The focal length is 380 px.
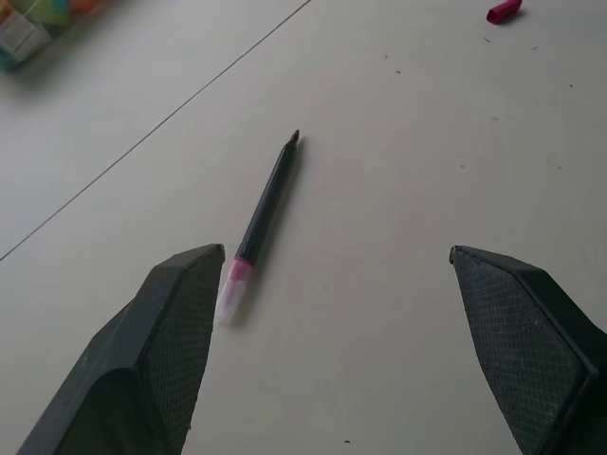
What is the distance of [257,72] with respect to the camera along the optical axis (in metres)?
0.273

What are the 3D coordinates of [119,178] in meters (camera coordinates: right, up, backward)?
(-0.115, 0.032, -0.231)

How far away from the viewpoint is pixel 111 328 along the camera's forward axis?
6.2cm

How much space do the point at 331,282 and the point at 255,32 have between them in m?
0.227

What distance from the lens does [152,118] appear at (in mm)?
257

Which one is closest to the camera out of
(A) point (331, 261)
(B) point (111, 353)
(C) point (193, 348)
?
(B) point (111, 353)

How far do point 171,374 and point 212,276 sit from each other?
3.0cm

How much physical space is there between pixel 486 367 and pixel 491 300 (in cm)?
1.5

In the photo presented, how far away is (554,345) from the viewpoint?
0.205ft

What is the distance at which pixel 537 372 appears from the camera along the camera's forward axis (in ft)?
0.218

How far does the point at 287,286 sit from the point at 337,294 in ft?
0.080

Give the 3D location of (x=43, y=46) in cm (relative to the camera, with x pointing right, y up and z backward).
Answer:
(-22.6, 15.8, -32.0)

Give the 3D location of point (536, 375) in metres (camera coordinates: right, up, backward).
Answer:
(0.042, -0.027, -0.067)

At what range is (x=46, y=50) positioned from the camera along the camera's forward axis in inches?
12.33

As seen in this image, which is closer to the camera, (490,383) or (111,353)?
(111,353)

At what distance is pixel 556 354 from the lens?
62 mm

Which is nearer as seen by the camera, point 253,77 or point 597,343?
point 597,343

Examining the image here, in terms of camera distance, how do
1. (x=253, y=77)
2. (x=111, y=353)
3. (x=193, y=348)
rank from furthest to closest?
(x=253, y=77) → (x=193, y=348) → (x=111, y=353)

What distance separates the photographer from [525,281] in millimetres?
73

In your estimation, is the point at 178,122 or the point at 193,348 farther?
the point at 178,122

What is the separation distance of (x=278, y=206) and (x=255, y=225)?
0.018 metres

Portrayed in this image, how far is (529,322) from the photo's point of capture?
0.227ft

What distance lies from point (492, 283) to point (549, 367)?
0.022 m
